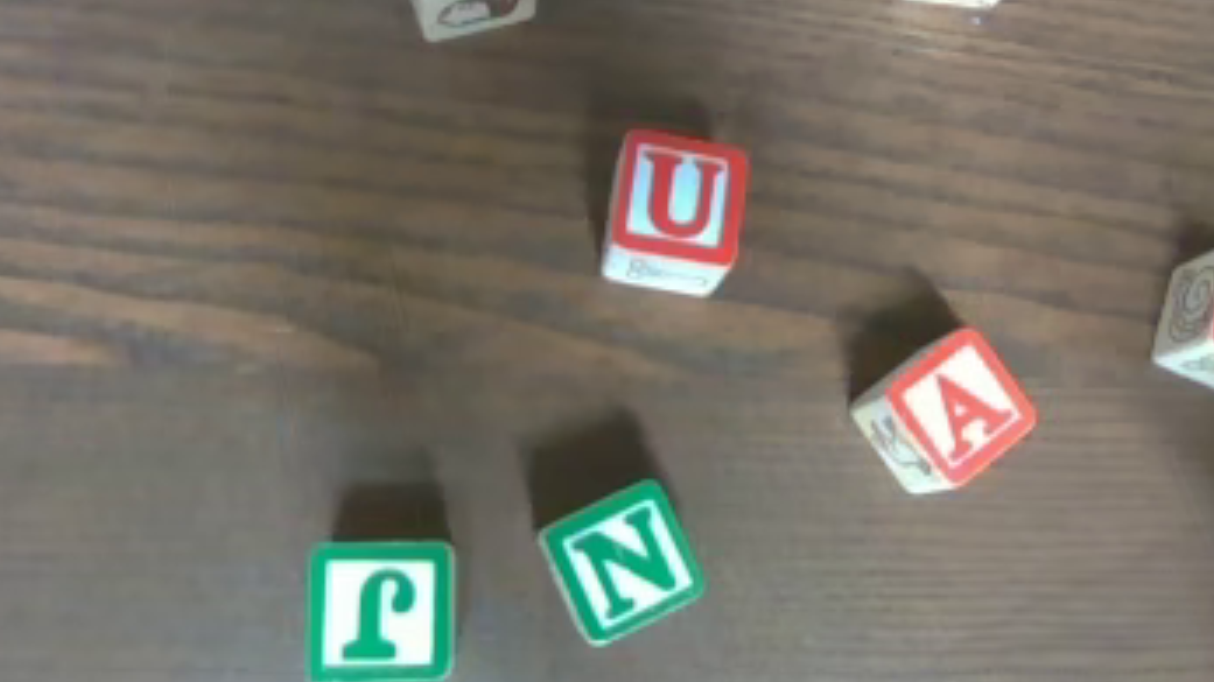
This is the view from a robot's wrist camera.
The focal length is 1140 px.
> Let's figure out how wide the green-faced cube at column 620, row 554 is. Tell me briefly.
Just about 29mm.
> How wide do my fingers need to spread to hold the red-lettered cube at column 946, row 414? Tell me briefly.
Roughly 37mm.
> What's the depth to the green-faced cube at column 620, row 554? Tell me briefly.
Estimated at 257mm.
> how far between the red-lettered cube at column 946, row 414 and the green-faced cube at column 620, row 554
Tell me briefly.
That's roughly 86mm.
